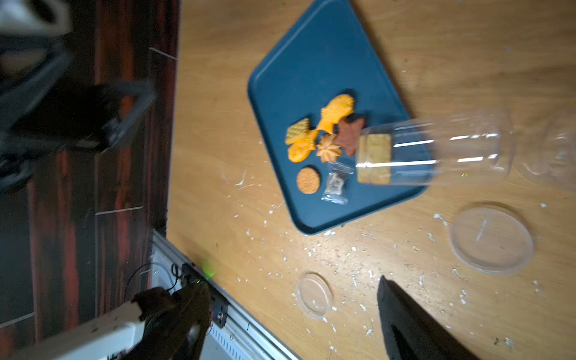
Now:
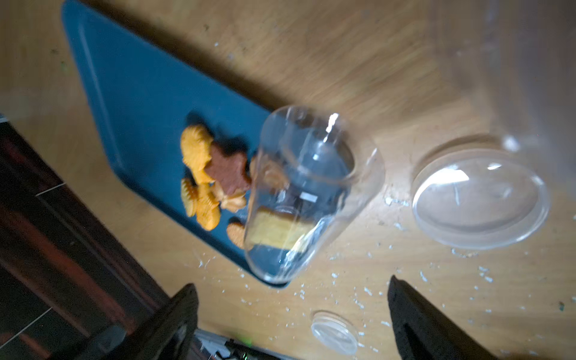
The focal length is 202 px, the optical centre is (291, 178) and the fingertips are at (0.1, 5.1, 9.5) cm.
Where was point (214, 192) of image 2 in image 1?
[319, 140]
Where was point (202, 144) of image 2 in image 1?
[349, 109]
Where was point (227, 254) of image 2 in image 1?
[282, 187]
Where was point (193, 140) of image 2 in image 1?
[345, 103]
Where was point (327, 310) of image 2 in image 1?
[321, 276]
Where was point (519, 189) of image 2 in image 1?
[515, 250]
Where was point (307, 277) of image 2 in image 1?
[329, 240]
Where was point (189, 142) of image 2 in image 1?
[342, 102]
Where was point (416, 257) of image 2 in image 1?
[426, 263]
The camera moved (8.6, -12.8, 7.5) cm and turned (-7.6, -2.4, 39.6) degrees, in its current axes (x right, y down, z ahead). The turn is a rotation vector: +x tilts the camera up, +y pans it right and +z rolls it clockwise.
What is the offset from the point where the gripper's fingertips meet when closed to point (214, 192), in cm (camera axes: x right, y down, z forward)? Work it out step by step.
In image 1: (319, 140)
Lens distortion: small
Without the rotation = (319, 140) rotated by (7.6, 2.4, -39.6) degrees = (287, 101)
Shift in y = 101 − 192 = -91 px
Pixels from centre = 101 − 178 = -77 px
Depth = (focal length × move down − pixels from centre × move ahead) / shift = (202 × (-12.8) − (-77) × 7.5) / (-91) = (-2585.6 − (-577.5)) / (-91) = -2008.1 / (-91) = 22.1 cm
Right of the camera = (x − centre x) × depth / focal length = (214 − 291) × 22.1 / 202 = -8.4 cm
Down from the camera = (y − centre y) × depth / focal length = (192 − 178) × 22.1 / 202 = 1.5 cm
From the fingertips = (right, down, depth) − fingertips = (-8.4, 1.5, 22.1) − (0.1, 5.1, 9.5) = (-8.5, -3.6, 12.6) cm
If I closed now, would that point be between the fingertips? no
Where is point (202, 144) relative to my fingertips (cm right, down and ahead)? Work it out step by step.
In image 1: (349, 109)
Lens distortion: small
Without the rotation = (349, 109) rotated by (7.6, 2.4, -39.6) degrees = (291, 52)
Shift in y = 52 − 144 = -92 px
Pixels from centre = 52 − 178 = -126 px
Depth = (focal length × move down − pixels from centre × move ahead) / shift = (202 × (-12.8) − (-126) × 7.5) / (-92) = (-2585.6 − (-945)) / (-92) = -1640.6 / (-92) = 17.8 cm
Right of the camera ≈ -7.8 cm
Down from the camera ≈ -2.8 cm
From the fingertips = (right, down, depth) − fingertips = (-7.8, -2.8, 17.8) − (0.1, 5.1, 9.5) = (-7.9, -7.9, 8.3) cm
If I closed now, would that point be between the fingertips? no
